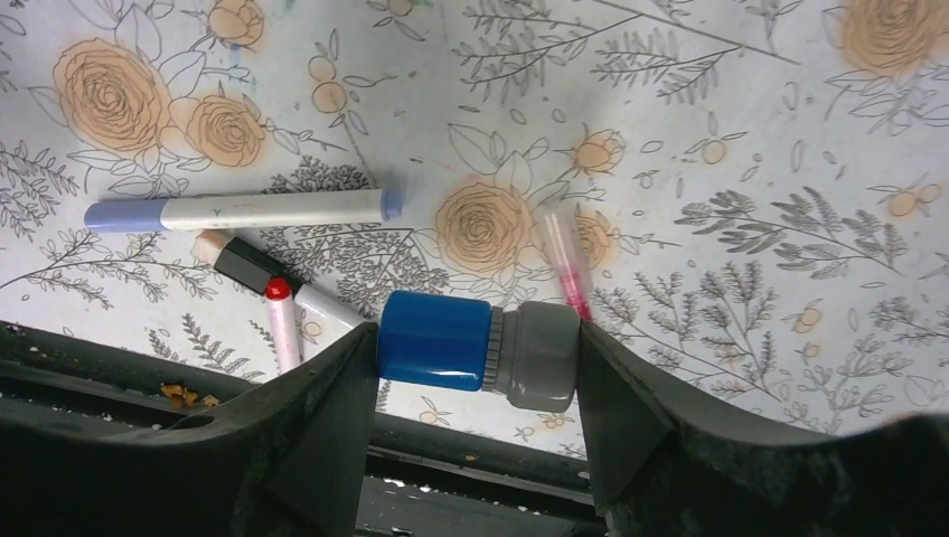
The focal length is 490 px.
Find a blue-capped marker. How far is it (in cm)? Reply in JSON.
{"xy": [350, 206], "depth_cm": 18.7}
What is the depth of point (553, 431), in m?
0.25
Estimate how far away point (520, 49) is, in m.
0.17
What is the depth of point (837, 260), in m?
0.21
